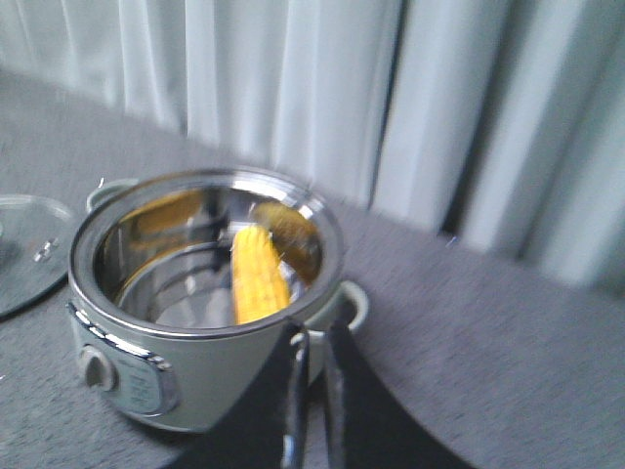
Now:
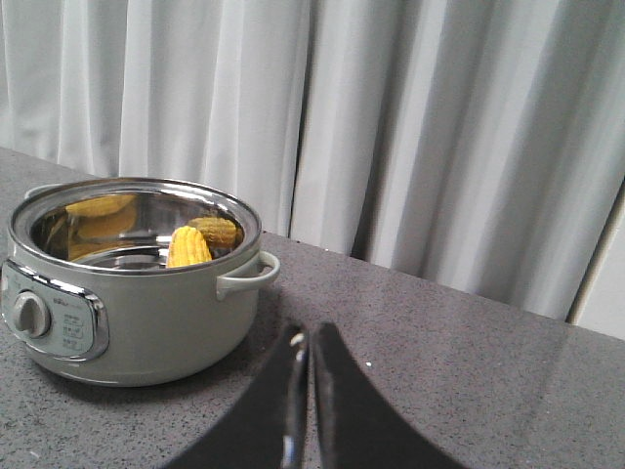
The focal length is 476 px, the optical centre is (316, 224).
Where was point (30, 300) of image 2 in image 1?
[95, 358]
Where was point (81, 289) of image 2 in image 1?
[145, 351]
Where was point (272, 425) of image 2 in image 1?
on the gripper
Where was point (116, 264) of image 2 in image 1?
[186, 268]
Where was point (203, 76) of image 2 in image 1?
[274, 16]
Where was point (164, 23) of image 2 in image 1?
out of view
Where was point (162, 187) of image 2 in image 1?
[232, 178]
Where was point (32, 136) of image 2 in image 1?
[98, 79]
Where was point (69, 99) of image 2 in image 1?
[131, 40]
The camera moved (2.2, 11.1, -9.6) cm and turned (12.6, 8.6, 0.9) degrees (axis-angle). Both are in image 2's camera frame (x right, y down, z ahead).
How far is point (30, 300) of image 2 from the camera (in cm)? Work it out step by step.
Match in image 1: (95, 358)
Lens distortion: small
With the camera's turn undone = (95, 358) rotated by (-12.6, -8.6, -0.9) degrees = (-24, 505)
Parallax in y = 505 - 300 = 205 px
Pixels from centre = 505 - 224 = 281 px
Depth = (focal length * move down - pixels from centre * move ahead) / parallax = (476 * 11.1 - 281 * (-9.6)) / 205 = (5283.6 - (-2697.6)) / 205 = 7981.2 / 205 = 38.9 cm
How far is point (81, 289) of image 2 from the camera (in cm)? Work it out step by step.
Match in image 1: (145, 351)
Lens distortion: small
With the camera's turn undone = (145, 351) rotated by (-12.6, -8.6, -0.9) degrees = (41, 491)
Parallax in y = 491 - 289 = 202 px
Pixels from centre = 491 - 224 = 267 px
Depth = (focal length * move down - pixels from centre * move ahead) / parallax = (476 * 11.1 - 267 * (-9.6)) / 202 = (5283.6 - (-2563.2)) / 202 = 7846.8 / 202 = 38.8 cm
